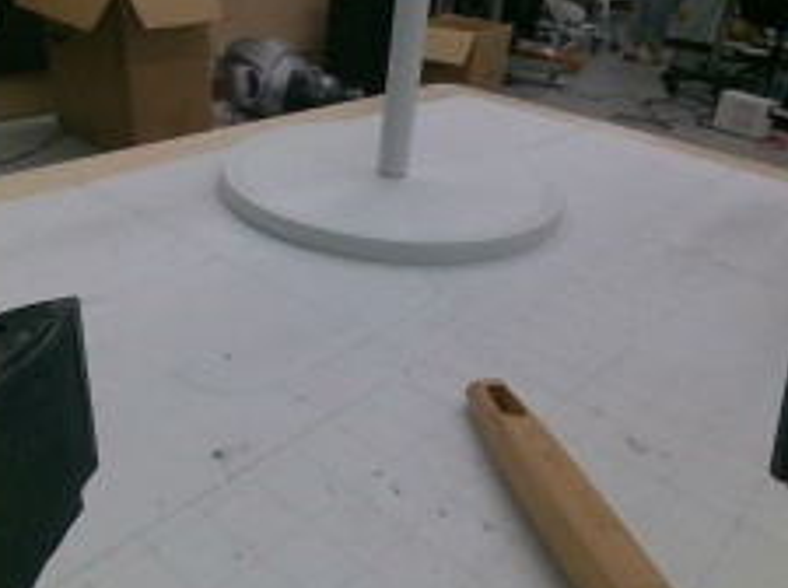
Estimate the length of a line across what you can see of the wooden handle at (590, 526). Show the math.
Physical size ≈ 1.8 cm
Endpoints: (555, 550), (610, 514)
Apparent size = √((610 − 555)² + (550 − 514)²) = 66 px
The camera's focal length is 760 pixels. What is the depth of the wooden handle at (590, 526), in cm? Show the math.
Depth = focal length × physical size / apparent size = 760 × 1.8 / 66 = 20.7 cm
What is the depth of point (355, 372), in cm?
29.5
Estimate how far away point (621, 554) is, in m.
0.19
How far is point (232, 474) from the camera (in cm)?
23.9
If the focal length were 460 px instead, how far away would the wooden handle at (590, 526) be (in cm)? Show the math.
Depth = focal length × physical size / apparent size = 460 × 1.8 / 66 = 12.5 cm
